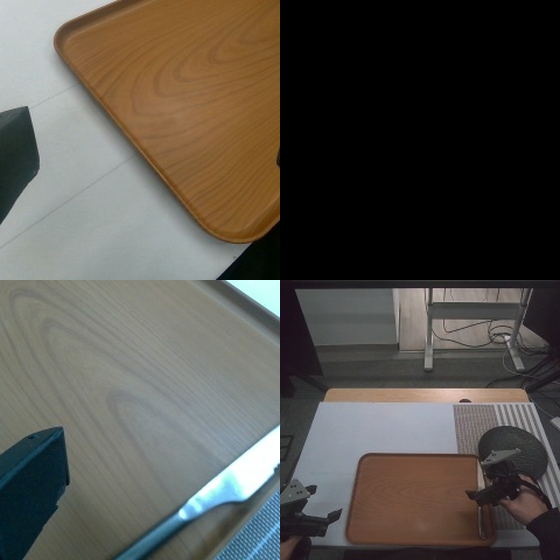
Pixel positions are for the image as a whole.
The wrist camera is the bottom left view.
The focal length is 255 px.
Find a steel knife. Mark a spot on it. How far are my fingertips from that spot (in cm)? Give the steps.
Where the fingertips would meet: at (188, 434), depth: about 11.2 cm
Steel knife: at (248, 477), depth: about 15.2 cm
Forward = object depth - fingertip depth = 15.2 - 11.2 = 4.0 cm
Right of the fingertips: about 3.9 cm
Down from the fingertips: about 2.8 cm
Straight-line distance = sqrt(forward^2 + right^2 + down^2) = sqrt(4.0^2 + 3.9^2 + 2.8^2) = 6.2 cm
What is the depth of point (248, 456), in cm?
15.7
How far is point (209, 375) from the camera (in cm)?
18.0
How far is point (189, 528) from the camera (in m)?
0.148
